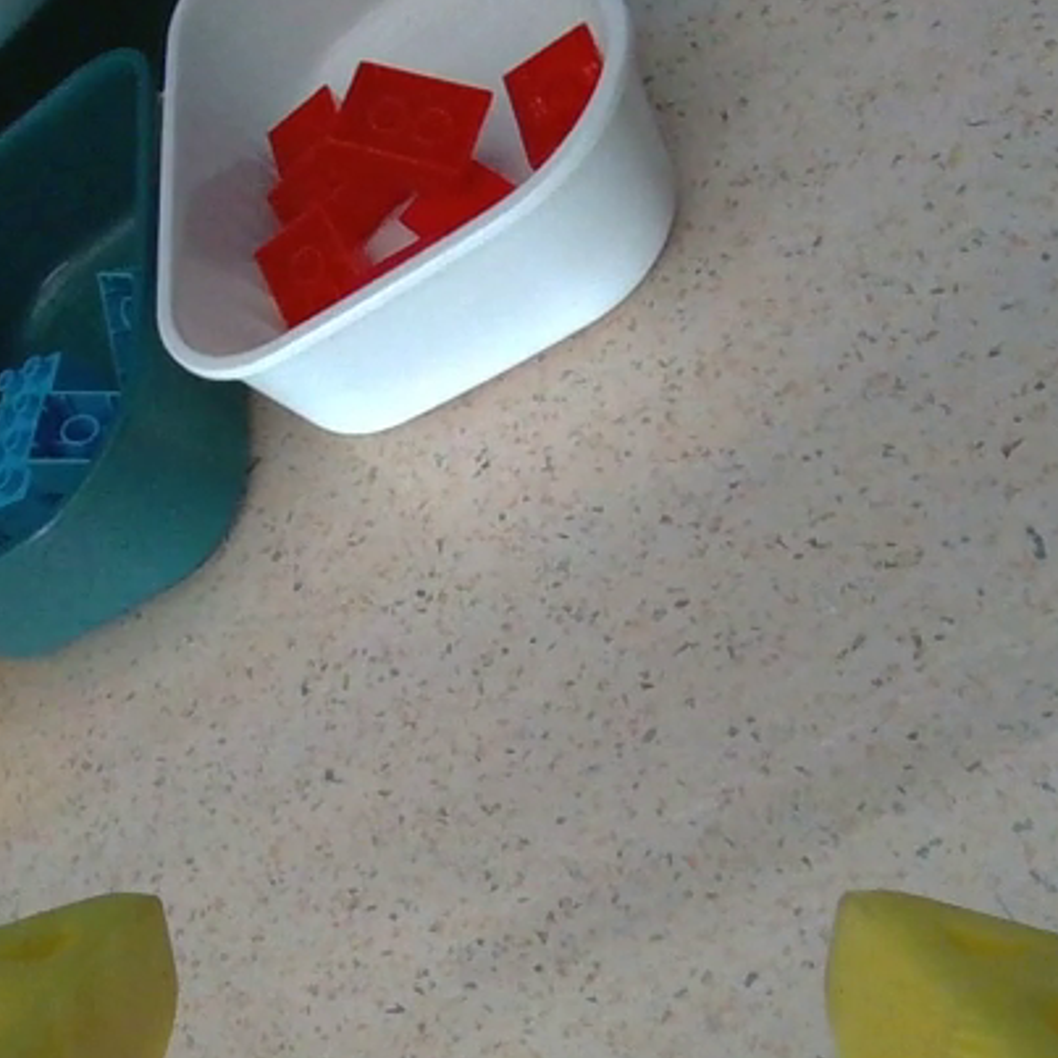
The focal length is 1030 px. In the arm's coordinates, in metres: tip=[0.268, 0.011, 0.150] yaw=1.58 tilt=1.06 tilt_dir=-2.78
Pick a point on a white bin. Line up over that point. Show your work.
White bin: at (505, 300)
Going straight down, the gripper lands at: (877, 1036)
Gap right in the image: about -0.054 m
Gap up in the image: about 0.181 m
Image right, in the arm's axes = (cos(yaw), sin(yaw)) = (cos(1.58), sin(1.58)) = (-0.009, 1.000)
Image up, in the arm's axes = (-sin(yaw), cos(yaw)) = (-1.000, -0.009)
Move = gap right * image right + gap up * image up = -0.054 * (-0.009, 1.000) + 0.181 * (-1.000, -0.009) = (-0.181, -0.056) m
Target = tip + move = (0.268, 0.011) + (-0.181, -0.056) = (0.087, -0.045) m
Distance to move = sqrt((-0.181)^2 + (-0.056)^2) = 0.189 m
Already lined up (within 0.02 m)? 0.189 >= 0.02, so no
